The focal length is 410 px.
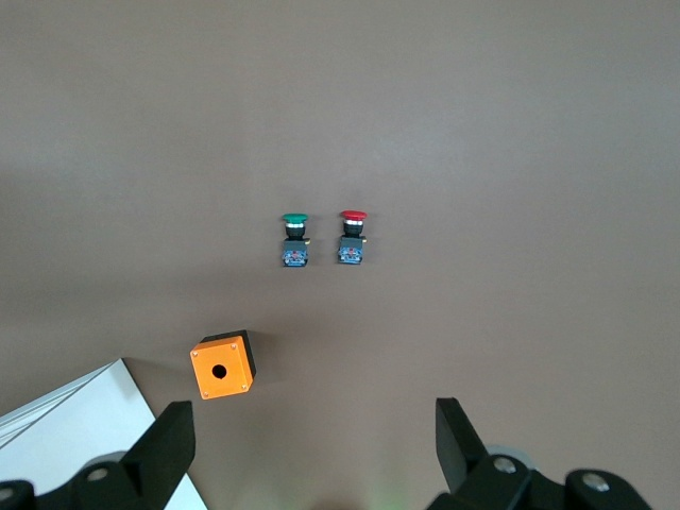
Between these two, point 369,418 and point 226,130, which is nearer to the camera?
point 226,130

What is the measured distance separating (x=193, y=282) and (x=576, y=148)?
2.058ft

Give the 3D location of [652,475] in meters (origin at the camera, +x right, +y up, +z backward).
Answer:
(0.534, -0.376, -0.702)

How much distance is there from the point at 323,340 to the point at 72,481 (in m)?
0.571

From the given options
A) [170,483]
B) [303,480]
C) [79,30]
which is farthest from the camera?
[303,480]

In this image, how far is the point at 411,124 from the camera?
61.6 centimetres

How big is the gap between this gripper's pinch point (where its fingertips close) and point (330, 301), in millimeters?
493

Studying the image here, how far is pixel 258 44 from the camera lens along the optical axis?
0.599m

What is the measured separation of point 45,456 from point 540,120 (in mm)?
778

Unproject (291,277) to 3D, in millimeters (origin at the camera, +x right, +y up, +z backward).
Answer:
(-80, -33, -652)

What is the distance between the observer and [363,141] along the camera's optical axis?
2.034 ft

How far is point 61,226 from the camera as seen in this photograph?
0.640 metres

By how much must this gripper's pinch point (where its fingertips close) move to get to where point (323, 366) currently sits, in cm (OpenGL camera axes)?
(-2.0, -11.9, -50.9)

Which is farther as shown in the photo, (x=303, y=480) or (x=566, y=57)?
(x=303, y=480)

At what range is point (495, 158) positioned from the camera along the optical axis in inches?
24.53

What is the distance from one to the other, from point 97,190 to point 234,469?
51.1 centimetres

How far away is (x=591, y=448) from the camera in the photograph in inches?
27.36

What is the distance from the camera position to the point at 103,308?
65.9cm

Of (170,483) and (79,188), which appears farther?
(79,188)

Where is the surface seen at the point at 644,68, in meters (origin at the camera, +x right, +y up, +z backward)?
(0.447, 0.278, -0.603)

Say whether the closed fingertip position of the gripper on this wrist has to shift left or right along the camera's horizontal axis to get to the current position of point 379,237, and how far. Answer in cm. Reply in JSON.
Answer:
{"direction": "right", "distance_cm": 6.9}

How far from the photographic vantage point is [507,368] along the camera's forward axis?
2.209 ft

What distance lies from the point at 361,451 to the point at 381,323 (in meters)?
0.228

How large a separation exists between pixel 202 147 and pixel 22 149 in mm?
276

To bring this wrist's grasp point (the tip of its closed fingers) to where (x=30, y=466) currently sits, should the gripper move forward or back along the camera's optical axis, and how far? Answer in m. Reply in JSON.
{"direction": "forward", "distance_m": 0.271}

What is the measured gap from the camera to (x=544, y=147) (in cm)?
62.0

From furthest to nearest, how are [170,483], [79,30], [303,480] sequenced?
[303,480] > [79,30] > [170,483]
